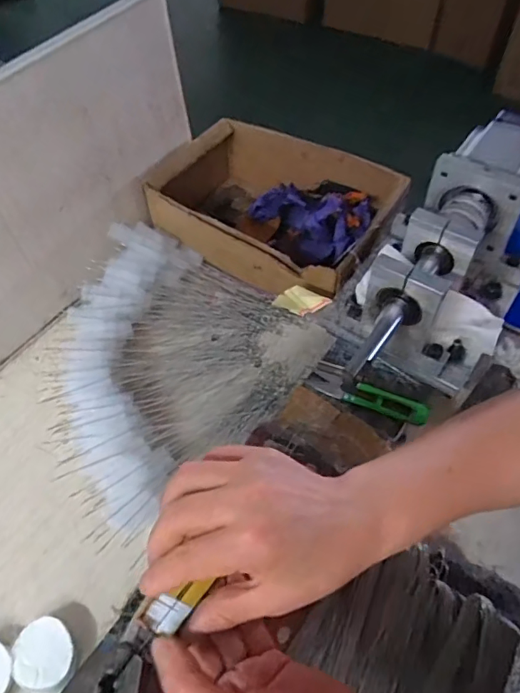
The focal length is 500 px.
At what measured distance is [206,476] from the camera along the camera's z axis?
11.51 inches

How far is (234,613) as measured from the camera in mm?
280

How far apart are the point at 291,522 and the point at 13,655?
0.285m

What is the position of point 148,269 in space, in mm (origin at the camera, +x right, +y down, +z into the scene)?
(-129, -89, 570)

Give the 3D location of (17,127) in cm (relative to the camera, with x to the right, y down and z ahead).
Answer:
(-23.6, -21.3, 46.7)

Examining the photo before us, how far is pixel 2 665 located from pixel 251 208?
1.860 ft

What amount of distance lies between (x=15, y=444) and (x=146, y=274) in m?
0.230

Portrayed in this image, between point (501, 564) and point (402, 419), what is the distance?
14.2 centimetres

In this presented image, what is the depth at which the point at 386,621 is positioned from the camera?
0.387m

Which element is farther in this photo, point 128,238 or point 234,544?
point 128,238

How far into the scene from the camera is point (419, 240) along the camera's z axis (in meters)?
0.460

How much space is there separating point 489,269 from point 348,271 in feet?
0.475

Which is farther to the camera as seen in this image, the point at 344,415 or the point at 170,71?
the point at 170,71

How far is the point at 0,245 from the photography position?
1.680ft

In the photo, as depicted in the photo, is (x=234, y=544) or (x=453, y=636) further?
(x=453, y=636)

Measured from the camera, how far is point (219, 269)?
0.645 meters

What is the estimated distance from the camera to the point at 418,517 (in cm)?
30.6

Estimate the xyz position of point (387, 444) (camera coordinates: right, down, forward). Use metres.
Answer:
(0.113, 0.087, 0.466)

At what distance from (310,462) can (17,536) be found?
282 mm

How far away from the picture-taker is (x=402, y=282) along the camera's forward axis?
41.8 centimetres

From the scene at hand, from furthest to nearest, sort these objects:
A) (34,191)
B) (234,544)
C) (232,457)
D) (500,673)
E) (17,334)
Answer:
(17,334) > (34,191) > (500,673) > (232,457) > (234,544)

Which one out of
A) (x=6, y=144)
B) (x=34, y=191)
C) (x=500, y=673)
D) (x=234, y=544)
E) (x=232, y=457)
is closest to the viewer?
(x=234, y=544)

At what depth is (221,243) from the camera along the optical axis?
59.2 centimetres
